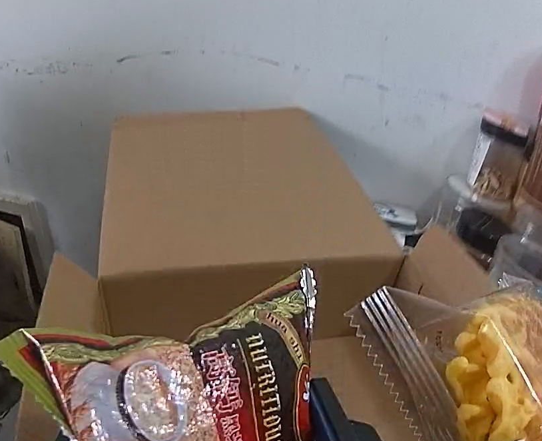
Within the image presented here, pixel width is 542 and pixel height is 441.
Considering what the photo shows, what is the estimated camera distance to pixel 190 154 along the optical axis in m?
0.38

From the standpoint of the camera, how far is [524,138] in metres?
0.37

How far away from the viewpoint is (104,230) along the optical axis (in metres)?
0.28

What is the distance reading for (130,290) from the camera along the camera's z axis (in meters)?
0.25

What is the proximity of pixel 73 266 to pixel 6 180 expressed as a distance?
620 mm

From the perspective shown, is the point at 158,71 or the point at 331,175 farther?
the point at 158,71

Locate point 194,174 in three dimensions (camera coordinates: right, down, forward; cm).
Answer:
(-6.5, -4.0, 34.7)

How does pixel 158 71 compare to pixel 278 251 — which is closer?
pixel 278 251

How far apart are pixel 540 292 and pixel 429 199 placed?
23.3 cm

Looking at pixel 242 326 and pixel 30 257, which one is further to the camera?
pixel 30 257

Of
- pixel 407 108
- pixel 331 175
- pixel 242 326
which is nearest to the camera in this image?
pixel 242 326

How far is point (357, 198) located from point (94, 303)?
0.23 meters

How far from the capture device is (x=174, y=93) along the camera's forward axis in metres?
0.52

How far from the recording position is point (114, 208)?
0.977 ft

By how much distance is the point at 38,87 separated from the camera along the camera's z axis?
0.57 m

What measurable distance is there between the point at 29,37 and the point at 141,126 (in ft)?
1.08

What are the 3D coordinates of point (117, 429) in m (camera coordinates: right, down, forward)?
(-0.030, 0.041, 0.069)

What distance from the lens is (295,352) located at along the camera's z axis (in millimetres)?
99

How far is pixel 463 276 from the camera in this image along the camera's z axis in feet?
0.83

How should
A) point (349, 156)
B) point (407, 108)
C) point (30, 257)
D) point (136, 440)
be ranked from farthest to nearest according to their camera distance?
point (30, 257) > point (349, 156) > point (407, 108) > point (136, 440)

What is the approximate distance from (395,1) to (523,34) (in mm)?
150

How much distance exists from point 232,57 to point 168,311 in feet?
1.10

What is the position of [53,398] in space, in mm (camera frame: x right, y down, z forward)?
(-43, 35, 68)
